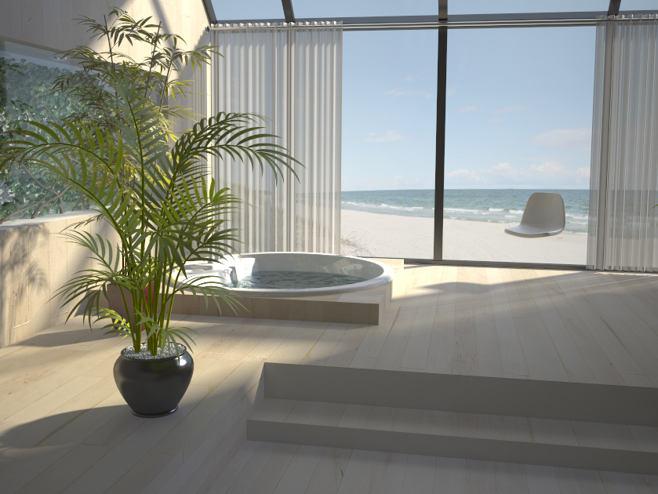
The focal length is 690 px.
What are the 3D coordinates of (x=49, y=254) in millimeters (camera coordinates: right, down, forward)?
(-1569, 40, 3941)

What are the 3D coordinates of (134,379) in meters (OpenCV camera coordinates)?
(-0.71, 0.48, 2.57)

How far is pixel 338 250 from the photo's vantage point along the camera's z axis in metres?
6.16

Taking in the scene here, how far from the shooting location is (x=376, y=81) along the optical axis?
15855 mm

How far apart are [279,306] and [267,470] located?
55.7 inches

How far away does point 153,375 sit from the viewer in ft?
8.44

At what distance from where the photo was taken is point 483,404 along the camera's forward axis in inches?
124

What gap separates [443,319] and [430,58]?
12613 mm

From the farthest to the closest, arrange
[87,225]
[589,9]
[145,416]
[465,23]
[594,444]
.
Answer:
[589,9] > [465,23] > [87,225] > [594,444] > [145,416]

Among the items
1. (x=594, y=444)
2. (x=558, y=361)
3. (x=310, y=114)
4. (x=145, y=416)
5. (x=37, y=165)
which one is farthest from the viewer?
(x=310, y=114)

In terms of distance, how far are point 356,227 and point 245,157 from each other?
10.2 meters

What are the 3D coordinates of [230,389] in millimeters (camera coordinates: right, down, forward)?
(-412, 598, 2970)

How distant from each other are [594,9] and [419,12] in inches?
150

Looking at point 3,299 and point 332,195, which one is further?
point 332,195

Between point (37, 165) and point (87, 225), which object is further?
point (87, 225)

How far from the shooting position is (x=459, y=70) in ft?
51.4

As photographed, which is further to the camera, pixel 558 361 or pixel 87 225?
pixel 87 225

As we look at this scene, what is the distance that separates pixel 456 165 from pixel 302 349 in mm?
13047

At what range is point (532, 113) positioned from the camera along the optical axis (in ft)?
50.7

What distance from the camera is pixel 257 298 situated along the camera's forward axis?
416 cm

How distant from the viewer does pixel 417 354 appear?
137 inches

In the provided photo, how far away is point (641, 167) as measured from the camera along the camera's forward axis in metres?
5.55

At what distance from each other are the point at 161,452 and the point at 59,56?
2629 millimetres
